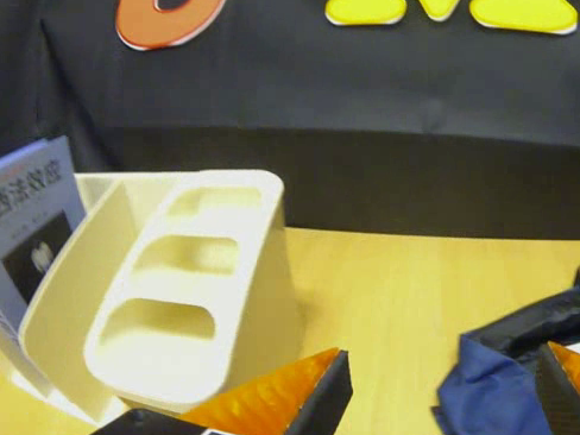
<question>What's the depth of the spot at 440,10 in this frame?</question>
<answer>About 39.4 cm.</answer>
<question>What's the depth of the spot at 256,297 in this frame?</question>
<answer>About 23.6 cm.</answer>
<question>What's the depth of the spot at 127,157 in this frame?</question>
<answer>About 70.1 cm.</answer>
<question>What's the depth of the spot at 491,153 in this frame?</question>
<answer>About 43.6 cm.</answer>
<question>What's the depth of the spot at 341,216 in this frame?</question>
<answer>About 57.6 cm.</answer>
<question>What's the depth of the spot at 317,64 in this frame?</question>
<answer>About 49.7 cm.</answer>
